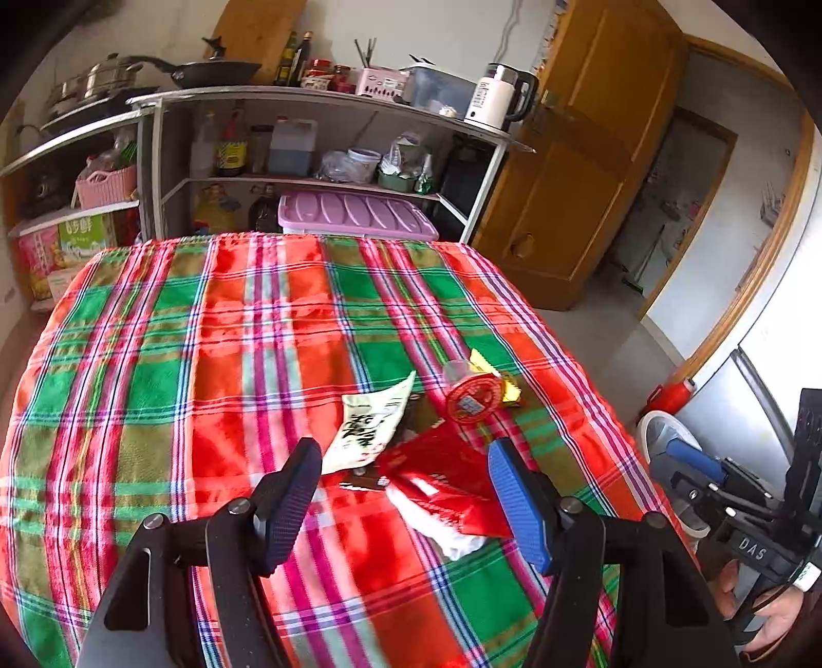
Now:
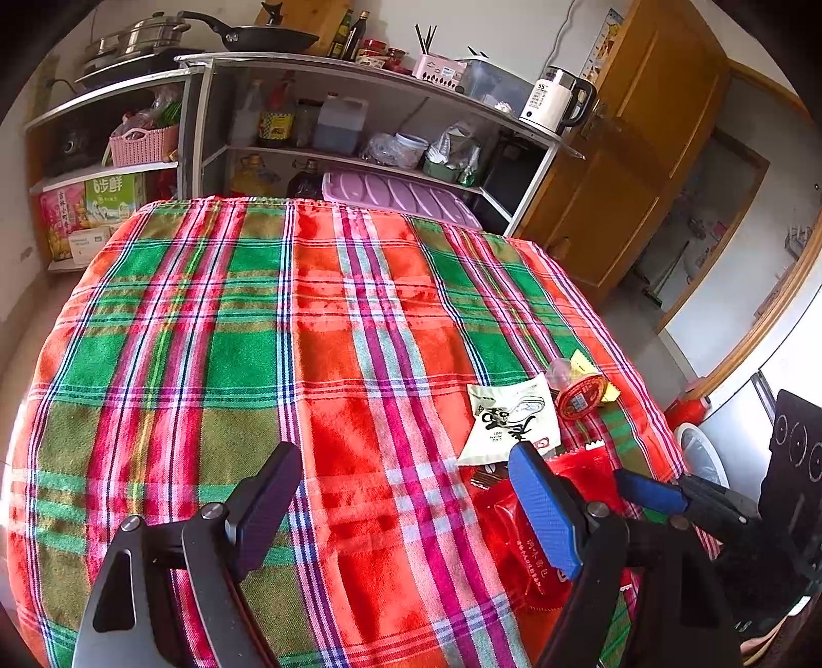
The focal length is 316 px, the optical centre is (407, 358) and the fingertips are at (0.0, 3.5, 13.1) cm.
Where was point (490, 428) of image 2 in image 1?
[345, 436]
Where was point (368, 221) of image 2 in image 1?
[281, 247]
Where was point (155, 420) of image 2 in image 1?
[92, 436]
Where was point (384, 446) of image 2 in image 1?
[250, 453]
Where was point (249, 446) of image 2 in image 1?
[151, 453]
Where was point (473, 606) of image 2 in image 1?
[324, 604]
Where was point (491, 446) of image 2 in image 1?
[342, 453]
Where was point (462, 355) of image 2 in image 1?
[343, 367]
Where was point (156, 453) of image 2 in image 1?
[91, 460]
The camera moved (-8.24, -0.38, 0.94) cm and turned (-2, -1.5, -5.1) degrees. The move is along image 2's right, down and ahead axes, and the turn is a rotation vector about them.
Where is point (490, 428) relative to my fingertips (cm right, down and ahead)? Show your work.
Match in image 1: (345, 436)
Lens distortion: small
Corrected for the turn = (345, 436) rotated by (2, 1.5, 5.1) degrees = (348, 419)
Parallax in x = 348 - 490 = -142 px
Pixels from centre = 348 - 407 = -59 px
Depth = (focal length · move right - pixels from centre · move ahead) / parallax = (316 · (-8.24) - (-59) · 0.94) / (-142) = (-2603.84 - (-55.46)) / (-142) = -2548.38 / (-142) = 17.9 cm
Right of the camera ≈ 4.9 cm
Down from the camera ≈ 4.1 cm
From the fingertips = (right, down, depth) - fingertips = (4.9, 4.1, 17.9) - (0.0, 3.5, 13.1) = (4.9, 0.6, 4.8) cm
Would closing now pinch that exact spot? no
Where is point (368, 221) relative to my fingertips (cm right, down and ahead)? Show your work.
Match in image 1: (281, 247)
Lens distortion: too large to triangulate
Depth ≈ 31.8 cm
Right of the camera ≈ -4.3 cm
Down from the camera ≈ -14.9 cm
From the fingertips = (right, down, depth) - fingertips = (-4.3, -14.9, 31.8) - (0.0, 3.5, 13.1) = (-4.3, -18.4, 18.7) cm
Would closing now pinch that exact spot? no
